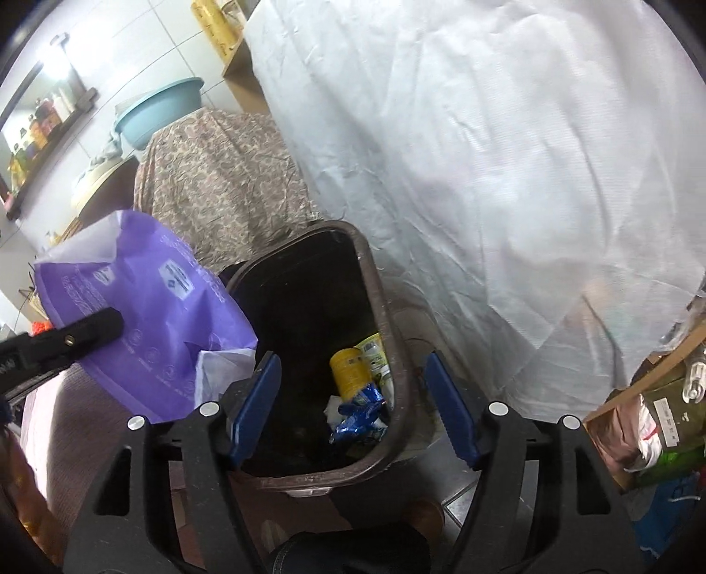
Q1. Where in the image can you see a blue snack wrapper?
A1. (357, 415)

